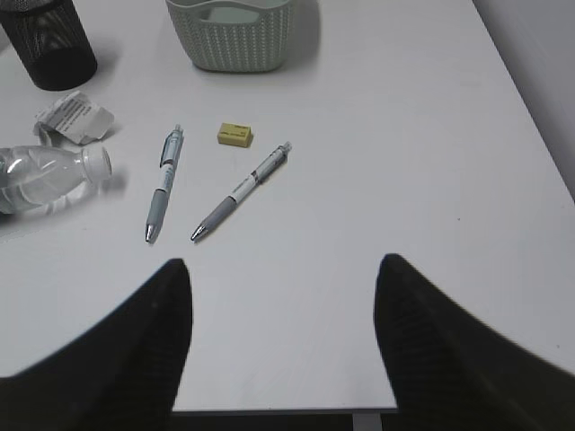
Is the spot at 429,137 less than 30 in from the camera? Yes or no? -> Yes
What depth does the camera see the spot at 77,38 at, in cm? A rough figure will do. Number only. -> 50
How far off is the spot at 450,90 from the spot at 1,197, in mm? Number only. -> 470
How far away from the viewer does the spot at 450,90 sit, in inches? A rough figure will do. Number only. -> 20
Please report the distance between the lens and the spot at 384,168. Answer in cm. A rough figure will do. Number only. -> 44
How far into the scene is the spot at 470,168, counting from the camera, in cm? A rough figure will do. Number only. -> 44
